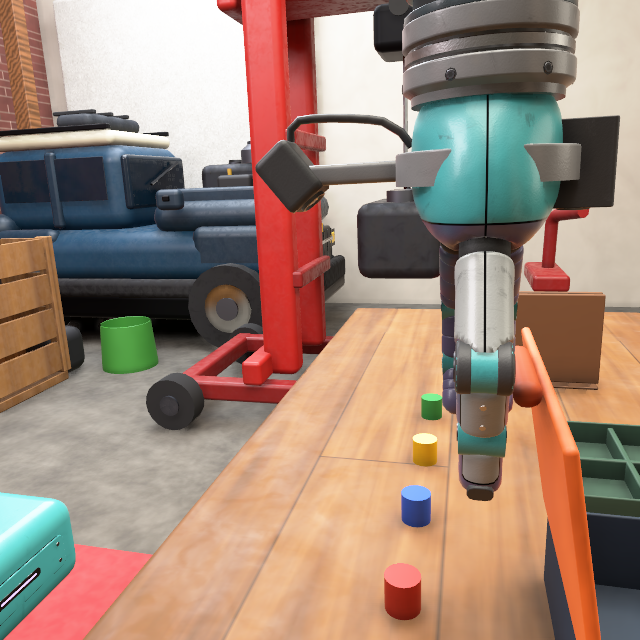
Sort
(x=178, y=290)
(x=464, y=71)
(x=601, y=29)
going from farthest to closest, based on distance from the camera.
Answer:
(x=601, y=29), (x=178, y=290), (x=464, y=71)

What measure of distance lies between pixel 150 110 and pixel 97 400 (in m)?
3.23

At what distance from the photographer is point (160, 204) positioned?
3.85 m

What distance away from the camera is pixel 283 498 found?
1.804 ft

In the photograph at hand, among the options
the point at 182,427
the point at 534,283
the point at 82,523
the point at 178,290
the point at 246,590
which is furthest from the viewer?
the point at 178,290

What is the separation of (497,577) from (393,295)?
4.96 meters

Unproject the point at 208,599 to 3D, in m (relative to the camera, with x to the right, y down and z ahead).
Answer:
(-0.083, 0.207, 0.420)

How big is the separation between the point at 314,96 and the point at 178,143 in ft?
8.95

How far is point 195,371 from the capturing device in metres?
2.95

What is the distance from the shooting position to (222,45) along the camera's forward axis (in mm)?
5018

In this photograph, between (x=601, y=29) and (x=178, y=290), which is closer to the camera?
(x=178, y=290)

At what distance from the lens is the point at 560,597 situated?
1.159 feet

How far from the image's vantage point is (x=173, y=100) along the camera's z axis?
5249mm

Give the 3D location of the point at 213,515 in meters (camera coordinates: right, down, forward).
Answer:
(-0.099, 0.181, 0.526)

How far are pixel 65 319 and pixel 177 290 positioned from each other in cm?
109.4

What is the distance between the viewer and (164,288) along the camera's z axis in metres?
4.01

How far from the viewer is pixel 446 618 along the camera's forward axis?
393 millimetres

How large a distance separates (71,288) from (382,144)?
2863 millimetres

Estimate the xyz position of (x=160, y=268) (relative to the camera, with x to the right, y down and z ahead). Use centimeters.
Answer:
(-114.1, -36.8, 405.9)

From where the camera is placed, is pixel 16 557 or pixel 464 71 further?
pixel 16 557

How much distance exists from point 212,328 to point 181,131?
233.0 centimetres

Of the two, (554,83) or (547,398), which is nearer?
(554,83)

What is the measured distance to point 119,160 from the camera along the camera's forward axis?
4.14 metres
